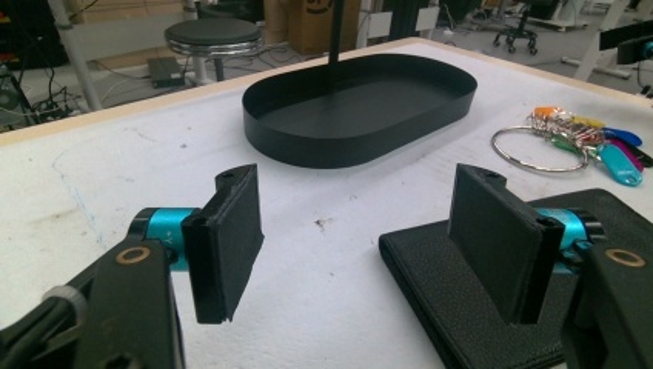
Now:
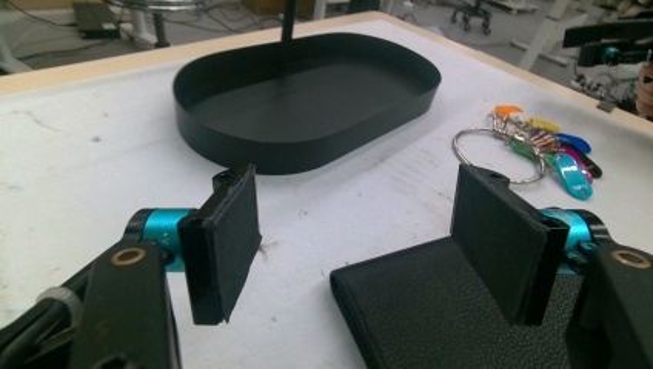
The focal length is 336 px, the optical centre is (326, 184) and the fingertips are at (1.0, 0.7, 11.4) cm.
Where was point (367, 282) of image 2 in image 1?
[411, 242]
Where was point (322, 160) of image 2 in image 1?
[369, 156]
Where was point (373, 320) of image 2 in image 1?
[417, 270]
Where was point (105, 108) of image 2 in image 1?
[189, 123]
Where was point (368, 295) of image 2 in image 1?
[412, 252]
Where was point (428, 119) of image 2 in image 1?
[468, 121]
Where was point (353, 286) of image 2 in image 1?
[399, 245]
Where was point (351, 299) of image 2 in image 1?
[398, 254]
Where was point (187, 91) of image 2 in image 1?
[253, 106]
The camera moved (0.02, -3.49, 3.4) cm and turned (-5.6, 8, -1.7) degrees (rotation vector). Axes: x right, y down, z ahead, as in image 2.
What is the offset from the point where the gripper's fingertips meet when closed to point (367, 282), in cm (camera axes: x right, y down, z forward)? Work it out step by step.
Same point in image 1: (411, 242)
Lens distortion: small
With the camera's turn undone = (411, 242) rotated by (5.6, -8, 1.7) degrees = (361, 209)
Shift in y = 209 - 282 = -73 px
Pixels from centre = 209 - 184 = 25 px
Depth = (focal length * move down - pixels from centre * move ahead) / shift = (336 * (-3.49) - 25 * 3.4) / (-73) = (-1172.64 - 85) / (-73) = -1257.64 / (-73) = 17.2 cm
Right of the camera = (x - centre x) * depth / focal length = (367 - 326) * 17.2 / 336 = 2.1 cm
Down from the camera = (y - centre y) * depth / focal length = (282 - 184) * 17.2 / 336 = 5.0 cm
From the fingertips = (right, down, depth) - fingertips = (2.1, 5.0, 17.2) - (1.0, 0.7, 11.4) = (1.1, 4.3, 5.8) cm
Between the fingers? no
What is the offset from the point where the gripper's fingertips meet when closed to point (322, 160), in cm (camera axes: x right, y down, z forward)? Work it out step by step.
Same point in image 1: (369, 156)
Lens distortion: small
With the camera's turn undone = (369, 156) rotated by (5.6, -8, 1.7) degrees = (323, 123)
Shift in y = 123 - 160 = -37 px
Pixels from centre = 123 - 184 = -61 px
Depth = (focal length * move down - pixels from centre * move ahead) / shift = (336 * (-3.49) - (-61) * 3.4) / (-37) = (-1172.64 - (-207.4)) / (-37) = -965.24 / (-37) = 26.1 cm
Right of the camera = (x - centre x) * depth / focal length = (322 - 326) * 26.1 / 336 = -0.3 cm
Down from the camera = (y - centre y) * depth / focal length = (160 - 184) * 26.1 / 336 = -1.9 cm
From the fingertips = (right, down, depth) - fingertips = (-0.3, -1.9, 26.1) - (1.0, 0.7, 11.4) = (-1.3, -2.6, 14.7) cm
Between the fingers? no
